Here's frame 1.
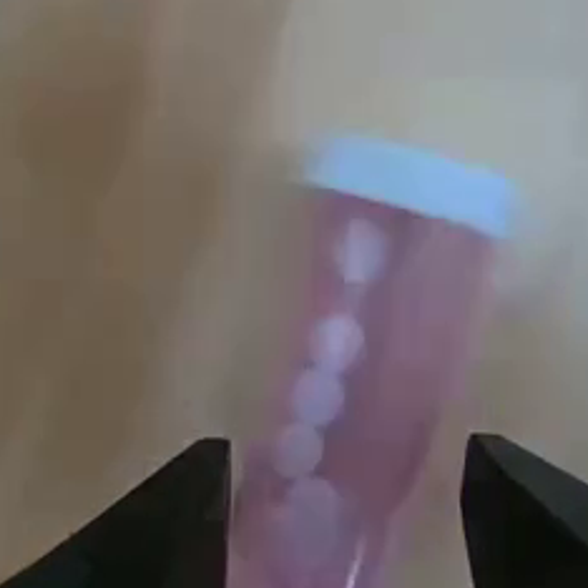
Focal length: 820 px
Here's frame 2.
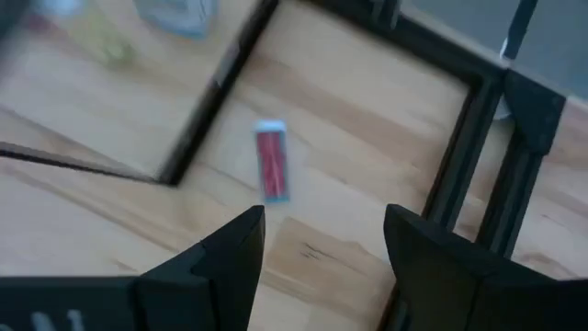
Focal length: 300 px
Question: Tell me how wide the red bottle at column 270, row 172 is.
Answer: 0.9 inches

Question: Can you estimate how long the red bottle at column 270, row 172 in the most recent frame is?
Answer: 2.6 inches

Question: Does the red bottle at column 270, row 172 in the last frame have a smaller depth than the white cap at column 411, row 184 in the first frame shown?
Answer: no

